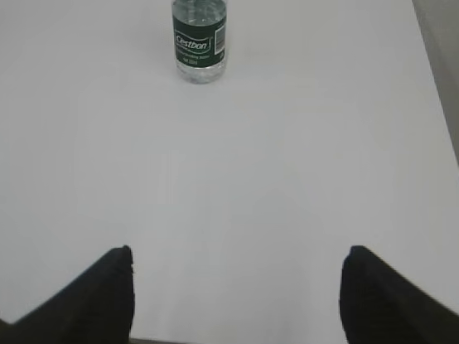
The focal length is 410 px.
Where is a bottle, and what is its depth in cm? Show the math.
Pixel: (199, 12)
Edges: (174, 37), (224, 37)
Size in the image = 224 − 174 = 50 px
Real size ≈ 5.4 cm
Depth = focal length × real size ÷ size in the image = 410 × 5.4 ÷ 50 = 44.3 cm
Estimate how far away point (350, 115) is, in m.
0.465
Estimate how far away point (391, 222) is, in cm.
38.4
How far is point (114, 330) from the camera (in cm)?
9.9
